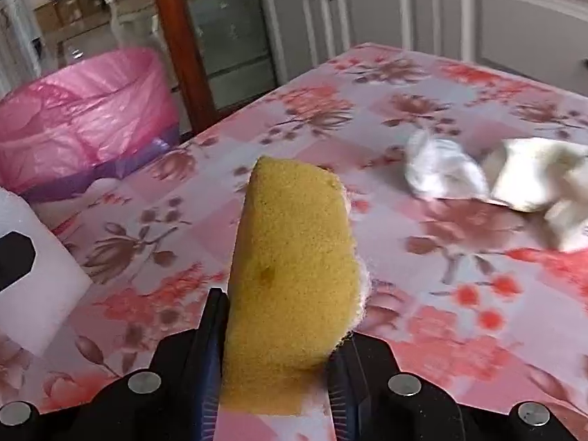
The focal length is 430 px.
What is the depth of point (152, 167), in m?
0.41
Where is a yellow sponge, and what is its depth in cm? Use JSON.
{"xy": [296, 292], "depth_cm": 9.4}
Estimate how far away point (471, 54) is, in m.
0.67
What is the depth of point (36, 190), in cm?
39.2
